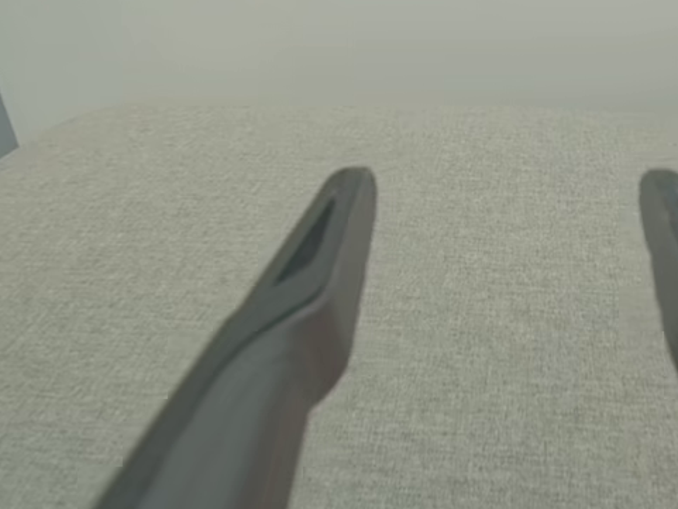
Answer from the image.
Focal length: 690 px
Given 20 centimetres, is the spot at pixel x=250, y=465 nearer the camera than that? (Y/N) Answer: Y
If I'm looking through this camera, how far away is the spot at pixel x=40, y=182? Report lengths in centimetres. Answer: 42 centimetres
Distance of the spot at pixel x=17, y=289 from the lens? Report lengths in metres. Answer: 0.34 metres
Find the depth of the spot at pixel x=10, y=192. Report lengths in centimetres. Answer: 42 centimetres
